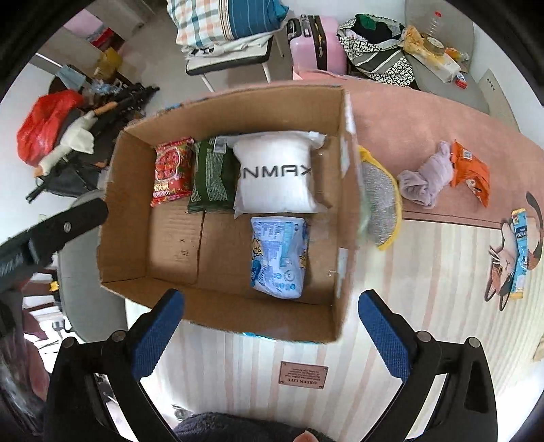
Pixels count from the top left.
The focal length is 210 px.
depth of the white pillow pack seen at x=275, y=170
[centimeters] approximately 22.6 centimeters
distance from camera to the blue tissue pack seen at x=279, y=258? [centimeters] approximately 22.9 centimeters
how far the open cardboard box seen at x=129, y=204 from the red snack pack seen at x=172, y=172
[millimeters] approximately 94 millimeters
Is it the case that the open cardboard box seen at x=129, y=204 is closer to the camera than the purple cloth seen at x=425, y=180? no
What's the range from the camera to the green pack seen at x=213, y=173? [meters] approximately 0.268 meters
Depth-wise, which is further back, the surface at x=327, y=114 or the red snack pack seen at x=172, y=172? the red snack pack seen at x=172, y=172
